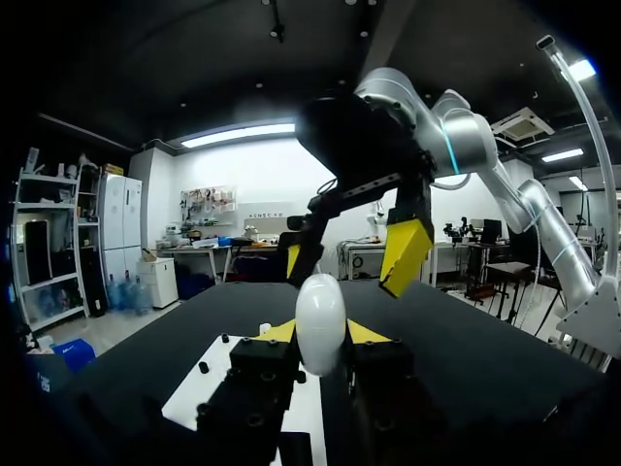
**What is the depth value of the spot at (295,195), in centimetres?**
Looks like 306.0 cm.

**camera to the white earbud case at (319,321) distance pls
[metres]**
The white earbud case at (319,321) sits about 0.104 m away.

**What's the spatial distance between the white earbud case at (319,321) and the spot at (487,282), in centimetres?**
About 378.9 cm, straight-line.

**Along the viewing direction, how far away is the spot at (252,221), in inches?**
I'd estimate 118.9 in.

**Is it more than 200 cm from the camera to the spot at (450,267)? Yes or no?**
yes

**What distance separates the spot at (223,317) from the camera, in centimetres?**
About 36.6 cm.

